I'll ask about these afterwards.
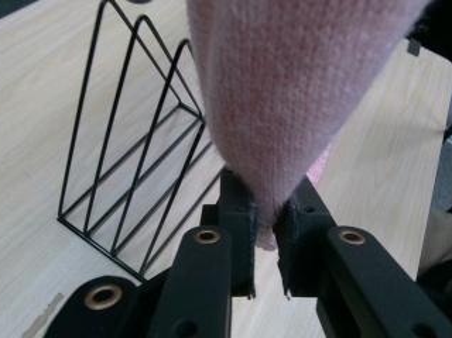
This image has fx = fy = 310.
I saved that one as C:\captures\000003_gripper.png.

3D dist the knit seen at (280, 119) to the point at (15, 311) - 11.3 inches
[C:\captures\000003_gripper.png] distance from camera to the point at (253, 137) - 3.1 inches
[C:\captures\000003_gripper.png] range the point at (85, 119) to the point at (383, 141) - 15.1 inches
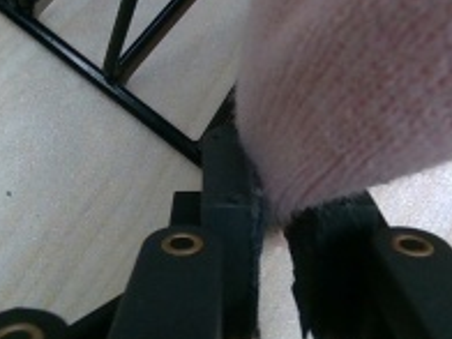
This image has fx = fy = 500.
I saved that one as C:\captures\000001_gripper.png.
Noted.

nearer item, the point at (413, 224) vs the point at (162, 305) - The point at (162, 305)
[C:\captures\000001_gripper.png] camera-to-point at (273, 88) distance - 3.1 inches
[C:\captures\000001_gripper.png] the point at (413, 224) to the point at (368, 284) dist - 2.9 inches
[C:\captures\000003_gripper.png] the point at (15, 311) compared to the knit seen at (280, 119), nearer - The knit seen at (280, 119)
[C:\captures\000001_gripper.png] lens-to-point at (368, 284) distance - 3.0 inches
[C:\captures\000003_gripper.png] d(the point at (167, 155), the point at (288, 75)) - 11.7 inches
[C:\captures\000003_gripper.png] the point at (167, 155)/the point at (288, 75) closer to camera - The point at (288, 75)
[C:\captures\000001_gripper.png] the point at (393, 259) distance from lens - 2.8 inches
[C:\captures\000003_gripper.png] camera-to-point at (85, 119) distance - 14.1 inches
